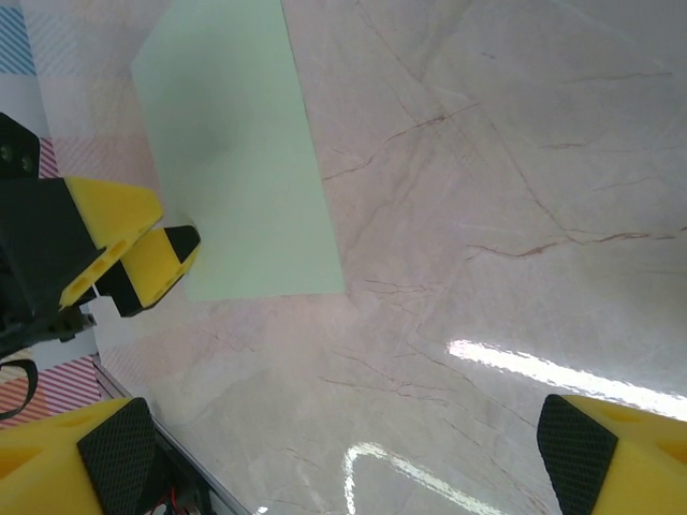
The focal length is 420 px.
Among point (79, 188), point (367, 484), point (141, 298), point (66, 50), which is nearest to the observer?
point (79, 188)

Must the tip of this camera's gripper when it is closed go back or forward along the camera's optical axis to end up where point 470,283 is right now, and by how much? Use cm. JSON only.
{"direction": "forward", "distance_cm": 5.5}

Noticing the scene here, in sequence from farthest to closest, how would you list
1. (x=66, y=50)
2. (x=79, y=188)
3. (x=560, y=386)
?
(x=66, y=50), (x=79, y=188), (x=560, y=386)

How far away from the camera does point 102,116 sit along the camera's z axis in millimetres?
402

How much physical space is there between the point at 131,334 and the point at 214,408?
200 mm

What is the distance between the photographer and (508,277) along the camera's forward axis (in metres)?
0.137

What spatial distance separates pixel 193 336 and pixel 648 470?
0.332 metres

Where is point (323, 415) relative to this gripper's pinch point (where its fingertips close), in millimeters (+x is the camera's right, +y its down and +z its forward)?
(-10, 52, 140)

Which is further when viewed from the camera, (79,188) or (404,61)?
(79,188)

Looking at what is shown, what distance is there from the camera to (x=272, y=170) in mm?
219

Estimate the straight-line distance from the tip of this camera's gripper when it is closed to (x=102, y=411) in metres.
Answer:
0.049

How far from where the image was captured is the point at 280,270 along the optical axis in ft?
0.765

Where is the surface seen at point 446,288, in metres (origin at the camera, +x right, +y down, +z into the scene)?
(0.040, 0.011, 0.156)

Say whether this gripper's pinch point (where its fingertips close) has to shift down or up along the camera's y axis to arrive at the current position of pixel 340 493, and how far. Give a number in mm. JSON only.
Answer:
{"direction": "down", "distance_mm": 98}

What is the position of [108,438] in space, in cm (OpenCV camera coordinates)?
(-4.3, 3.3, 7.8)

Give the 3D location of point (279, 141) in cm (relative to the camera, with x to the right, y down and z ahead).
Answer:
(-2.9, -5.9, 21.0)

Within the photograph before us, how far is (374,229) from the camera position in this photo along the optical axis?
6.93 inches

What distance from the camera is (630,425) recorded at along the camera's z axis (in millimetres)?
73

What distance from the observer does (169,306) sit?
0.377m

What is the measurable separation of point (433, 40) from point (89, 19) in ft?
1.226

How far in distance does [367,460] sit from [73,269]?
0.164m

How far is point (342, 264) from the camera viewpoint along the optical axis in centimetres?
19.5

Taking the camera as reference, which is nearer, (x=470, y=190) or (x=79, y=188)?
(x=470, y=190)

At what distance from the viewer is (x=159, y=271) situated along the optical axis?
29.3cm

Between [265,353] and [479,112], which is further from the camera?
[265,353]

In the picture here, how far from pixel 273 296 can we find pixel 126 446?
0.162m

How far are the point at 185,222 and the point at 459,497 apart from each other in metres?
0.250
